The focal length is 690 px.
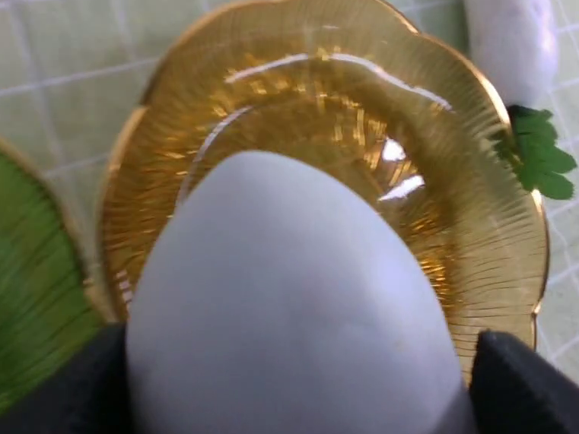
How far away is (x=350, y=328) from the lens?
0.309 ft

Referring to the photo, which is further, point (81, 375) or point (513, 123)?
point (513, 123)

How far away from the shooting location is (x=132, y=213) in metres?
0.288

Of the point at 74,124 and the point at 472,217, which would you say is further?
the point at 472,217

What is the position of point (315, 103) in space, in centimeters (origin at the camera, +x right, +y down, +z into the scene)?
(1.4, -6.1, 37.0)

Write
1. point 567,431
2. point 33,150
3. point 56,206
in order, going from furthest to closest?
point 33,150
point 56,206
point 567,431

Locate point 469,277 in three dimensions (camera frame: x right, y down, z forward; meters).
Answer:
(0.104, 0.035, 0.398)

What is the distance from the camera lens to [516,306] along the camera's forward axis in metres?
0.384

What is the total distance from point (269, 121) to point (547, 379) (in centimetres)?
27.0

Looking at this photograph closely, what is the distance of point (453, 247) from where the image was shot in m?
0.403

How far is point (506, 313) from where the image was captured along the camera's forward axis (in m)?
0.384

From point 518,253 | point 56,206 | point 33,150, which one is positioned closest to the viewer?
point 56,206

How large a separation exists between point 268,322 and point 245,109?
0.255 meters

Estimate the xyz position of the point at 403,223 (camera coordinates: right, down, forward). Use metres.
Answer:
(0.066, 0.004, 0.395)

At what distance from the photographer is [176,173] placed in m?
0.309

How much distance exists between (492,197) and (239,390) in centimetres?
33.6

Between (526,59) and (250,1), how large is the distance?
0.175m

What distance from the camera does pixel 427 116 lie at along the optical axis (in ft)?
1.312

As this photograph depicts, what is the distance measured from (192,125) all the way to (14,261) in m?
0.097

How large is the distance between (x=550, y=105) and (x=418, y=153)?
0.147 meters

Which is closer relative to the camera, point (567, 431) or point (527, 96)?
point (567, 431)

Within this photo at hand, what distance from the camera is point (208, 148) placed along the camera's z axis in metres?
0.323

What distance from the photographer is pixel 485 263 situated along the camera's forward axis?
0.397 meters
